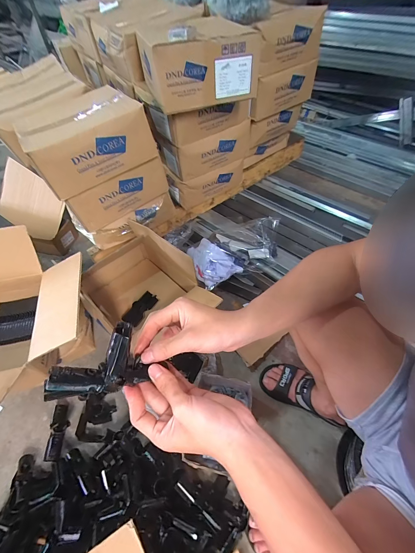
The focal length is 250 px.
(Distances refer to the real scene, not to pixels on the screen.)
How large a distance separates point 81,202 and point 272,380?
0.750 meters

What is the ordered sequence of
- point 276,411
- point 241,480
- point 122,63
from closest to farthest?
point 241,480 < point 276,411 < point 122,63

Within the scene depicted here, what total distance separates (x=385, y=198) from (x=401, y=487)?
4.427ft

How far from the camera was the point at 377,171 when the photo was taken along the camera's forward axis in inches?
56.23

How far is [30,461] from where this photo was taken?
24.81 inches

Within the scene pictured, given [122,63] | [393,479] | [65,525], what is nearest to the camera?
[393,479]

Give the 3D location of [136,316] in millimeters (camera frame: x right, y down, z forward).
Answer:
(-244, 137, 862)

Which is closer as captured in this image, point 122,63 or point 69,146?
point 69,146

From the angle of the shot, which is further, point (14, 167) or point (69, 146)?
point (14, 167)

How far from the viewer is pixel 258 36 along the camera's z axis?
2.300 feet

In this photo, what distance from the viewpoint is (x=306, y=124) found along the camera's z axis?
6.083ft

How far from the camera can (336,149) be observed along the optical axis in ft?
5.221

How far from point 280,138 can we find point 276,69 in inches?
13.24

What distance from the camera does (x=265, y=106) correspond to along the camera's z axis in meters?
0.906

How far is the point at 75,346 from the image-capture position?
2.519 feet

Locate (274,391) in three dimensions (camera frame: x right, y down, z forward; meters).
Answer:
(0.190, 0.326, 0.711)

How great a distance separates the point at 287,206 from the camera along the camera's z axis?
3.821 ft

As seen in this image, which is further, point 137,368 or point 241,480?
point 137,368

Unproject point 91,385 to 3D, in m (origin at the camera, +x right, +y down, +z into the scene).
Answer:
(-0.123, 0.117, 0.266)

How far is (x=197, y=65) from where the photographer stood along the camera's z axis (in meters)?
0.609

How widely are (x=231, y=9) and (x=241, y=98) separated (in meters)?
0.376

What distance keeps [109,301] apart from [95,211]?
1.063 feet

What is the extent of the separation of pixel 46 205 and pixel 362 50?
7.800 feet
